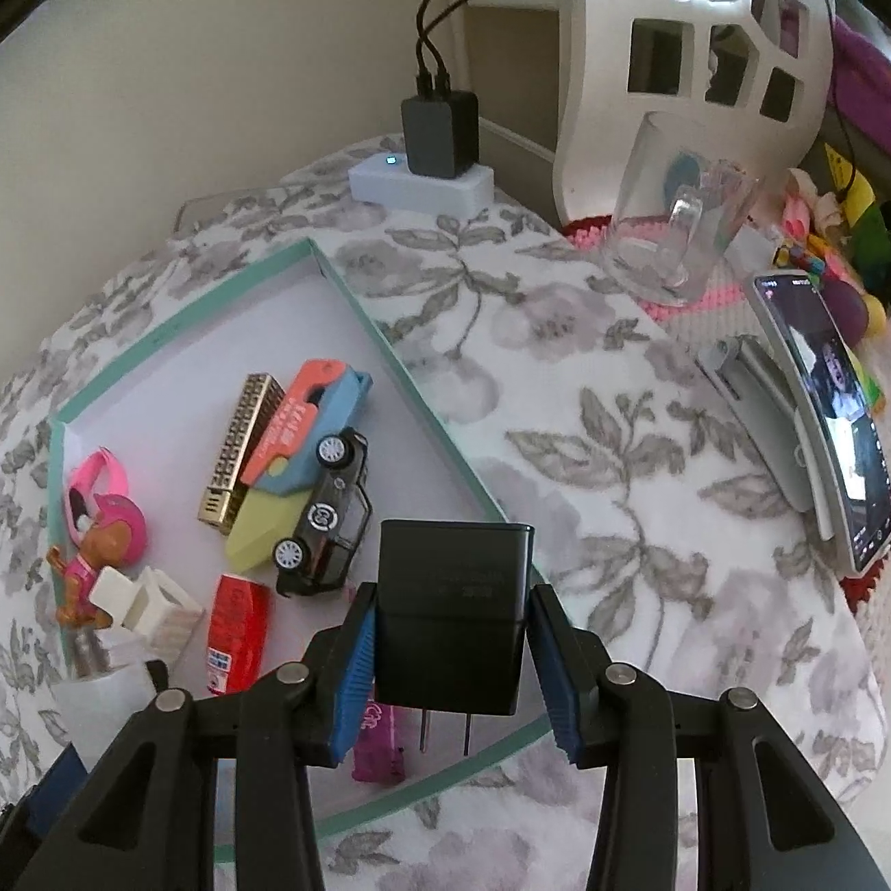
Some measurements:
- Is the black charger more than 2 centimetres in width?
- Yes.
